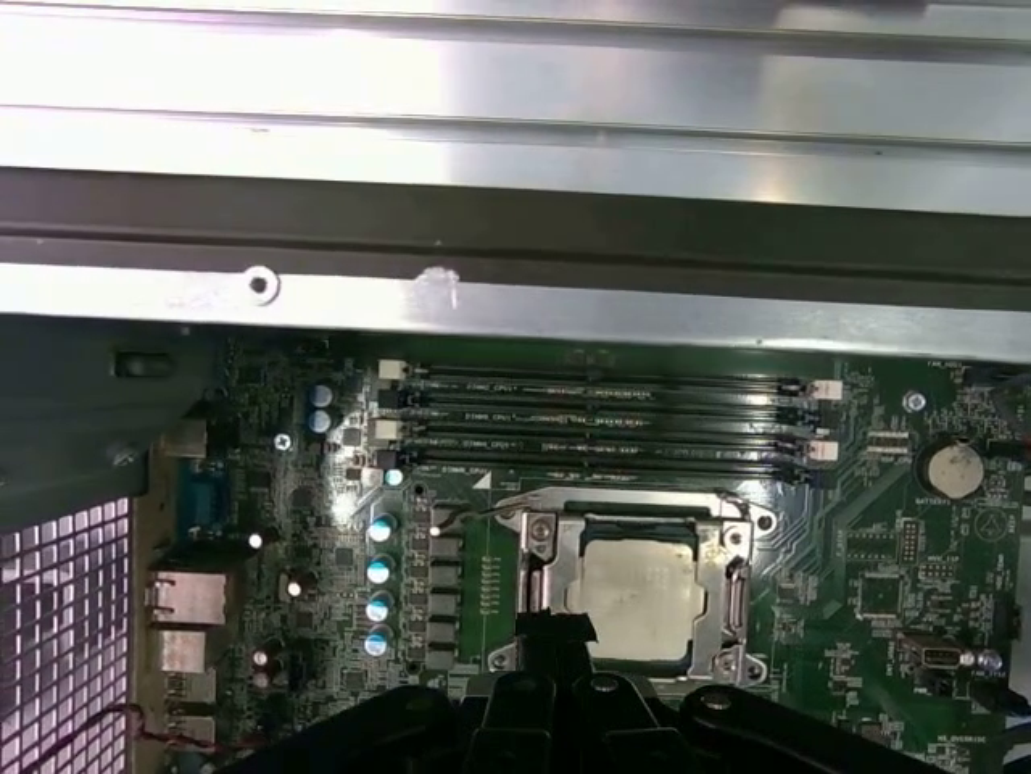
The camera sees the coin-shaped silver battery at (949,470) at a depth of 0.230 meters.
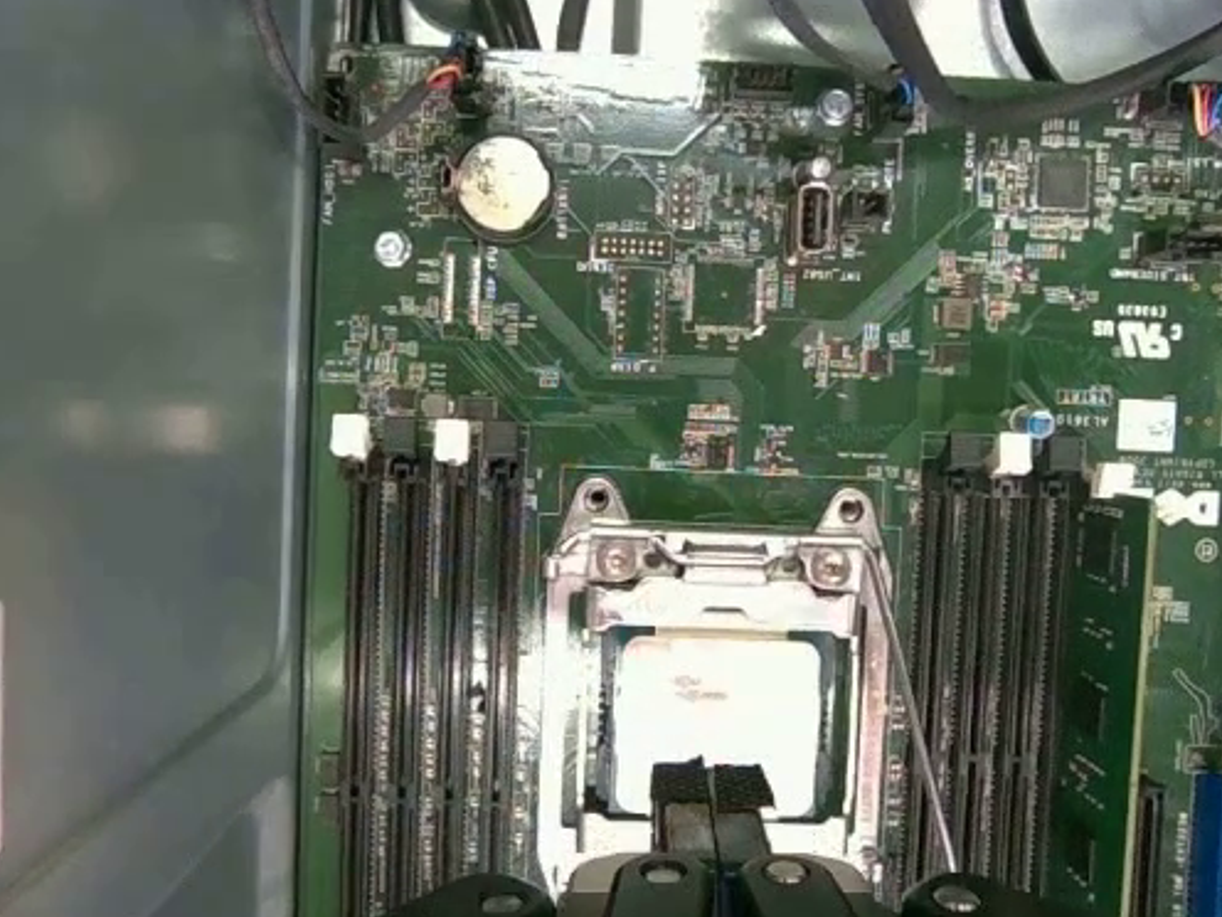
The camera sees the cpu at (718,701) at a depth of 0.212 meters.
